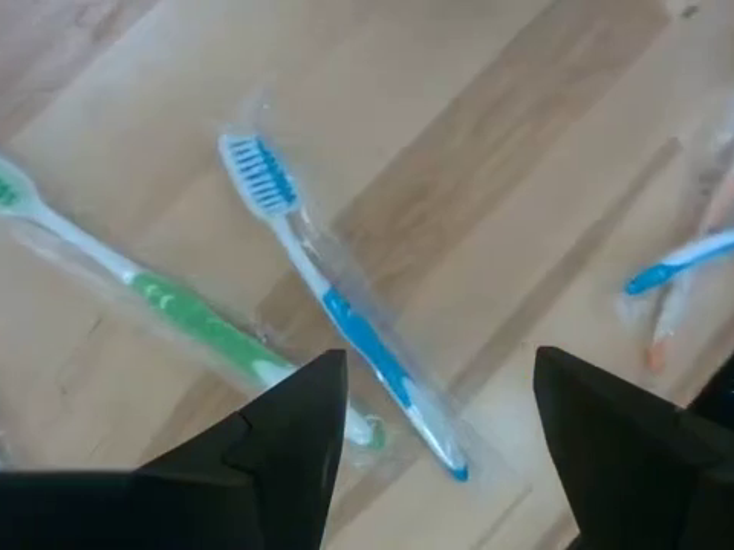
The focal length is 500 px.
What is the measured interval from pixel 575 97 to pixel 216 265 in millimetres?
163

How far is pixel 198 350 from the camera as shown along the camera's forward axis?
18.4 cm

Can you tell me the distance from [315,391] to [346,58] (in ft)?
0.44

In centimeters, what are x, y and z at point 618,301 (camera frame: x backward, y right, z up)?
(-24.4, 12.8, -1.4)

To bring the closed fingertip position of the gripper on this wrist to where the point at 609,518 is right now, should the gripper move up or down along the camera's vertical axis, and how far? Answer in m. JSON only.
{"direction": "down", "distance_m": 0.018}

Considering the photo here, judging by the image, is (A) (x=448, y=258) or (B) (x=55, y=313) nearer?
(B) (x=55, y=313)

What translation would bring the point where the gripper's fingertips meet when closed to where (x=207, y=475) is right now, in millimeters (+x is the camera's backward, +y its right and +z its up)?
(52, -36, -2)

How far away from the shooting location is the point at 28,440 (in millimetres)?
173

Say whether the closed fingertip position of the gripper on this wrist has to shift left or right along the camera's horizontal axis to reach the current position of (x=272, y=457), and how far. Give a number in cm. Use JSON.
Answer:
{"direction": "left", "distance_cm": 3.0}

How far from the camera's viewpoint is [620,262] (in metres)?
0.24

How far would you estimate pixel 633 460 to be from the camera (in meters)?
0.07

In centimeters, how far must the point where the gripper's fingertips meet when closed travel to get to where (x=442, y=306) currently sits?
10.4

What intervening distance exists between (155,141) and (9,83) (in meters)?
0.04

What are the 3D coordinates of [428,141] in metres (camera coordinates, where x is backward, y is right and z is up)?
(-0.191, 0.024, 0.052)

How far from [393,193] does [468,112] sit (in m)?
0.04

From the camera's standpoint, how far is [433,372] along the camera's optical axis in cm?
21.8

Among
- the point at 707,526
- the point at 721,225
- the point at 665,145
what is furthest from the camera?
the point at 721,225

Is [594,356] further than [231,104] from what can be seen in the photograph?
Yes

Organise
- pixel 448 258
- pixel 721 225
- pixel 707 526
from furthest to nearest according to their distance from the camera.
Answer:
pixel 721 225 > pixel 448 258 > pixel 707 526

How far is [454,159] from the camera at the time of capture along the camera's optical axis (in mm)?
197

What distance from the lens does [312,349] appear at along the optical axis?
0.20m

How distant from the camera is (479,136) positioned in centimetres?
19.8

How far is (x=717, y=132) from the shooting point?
237 millimetres

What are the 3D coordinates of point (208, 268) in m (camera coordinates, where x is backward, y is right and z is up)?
(-0.178, -0.055, 0.002)

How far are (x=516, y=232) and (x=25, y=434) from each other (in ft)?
0.65

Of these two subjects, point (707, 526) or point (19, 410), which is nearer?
point (707, 526)

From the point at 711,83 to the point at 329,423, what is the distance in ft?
0.83
